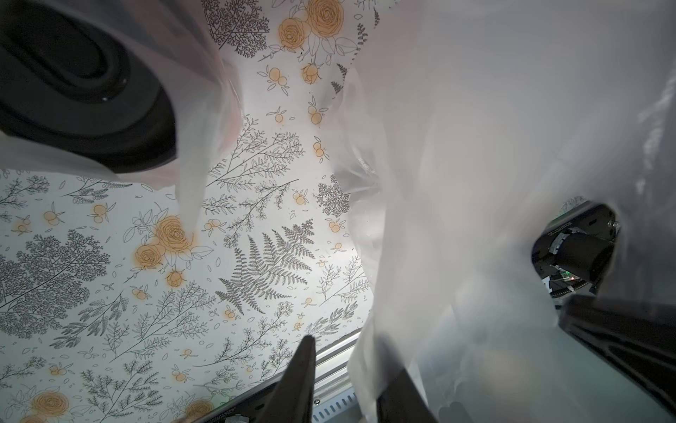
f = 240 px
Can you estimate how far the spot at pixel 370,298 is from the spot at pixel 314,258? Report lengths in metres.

0.109 m

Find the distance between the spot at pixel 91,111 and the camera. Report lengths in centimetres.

9.3 cm

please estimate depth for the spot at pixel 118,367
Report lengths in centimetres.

31.8 cm

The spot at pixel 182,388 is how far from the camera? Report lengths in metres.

0.345 m

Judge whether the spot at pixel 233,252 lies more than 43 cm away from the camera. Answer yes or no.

No

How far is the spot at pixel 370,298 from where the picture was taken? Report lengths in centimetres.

36.3 cm

